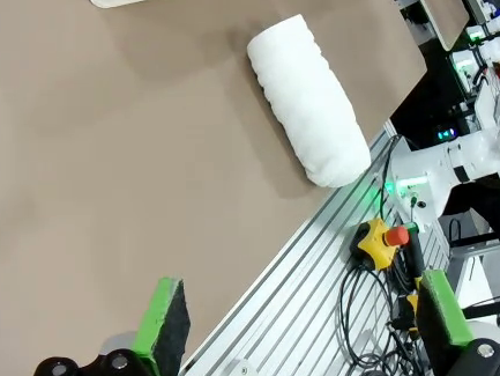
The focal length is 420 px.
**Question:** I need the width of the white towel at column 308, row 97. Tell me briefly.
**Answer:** Around 0.087 metres, I'd say.

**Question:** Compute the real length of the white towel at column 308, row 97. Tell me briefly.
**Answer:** About 0.208 metres, I think.

